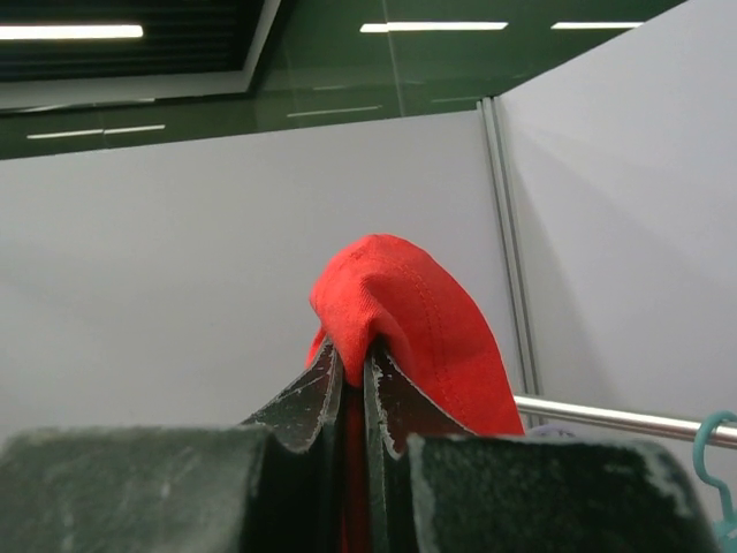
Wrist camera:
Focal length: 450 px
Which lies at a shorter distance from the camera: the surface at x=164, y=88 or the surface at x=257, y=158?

the surface at x=257, y=158

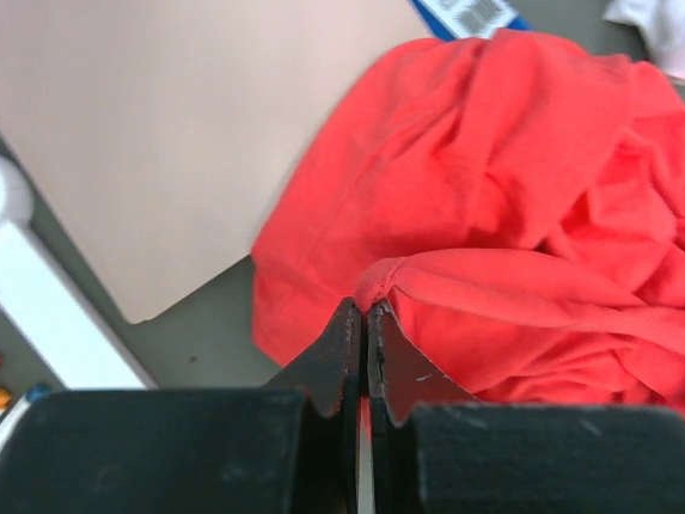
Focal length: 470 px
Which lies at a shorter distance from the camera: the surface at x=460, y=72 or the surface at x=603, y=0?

the surface at x=460, y=72

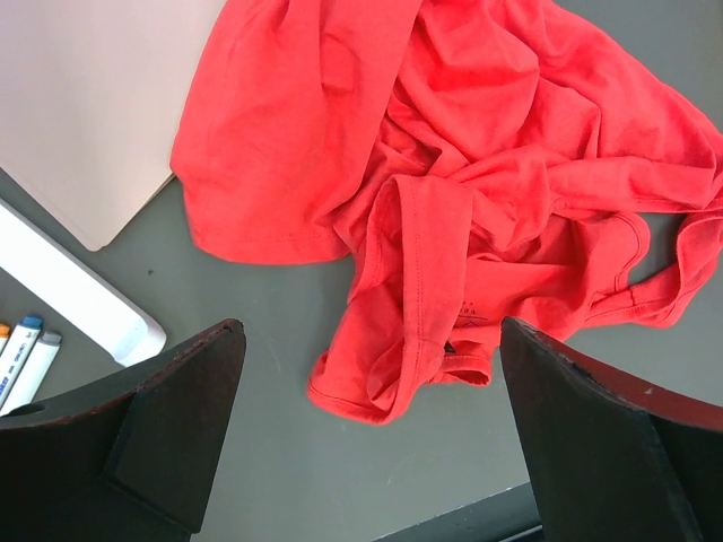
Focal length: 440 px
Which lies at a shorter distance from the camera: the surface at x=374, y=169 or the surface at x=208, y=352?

the surface at x=208, y=352

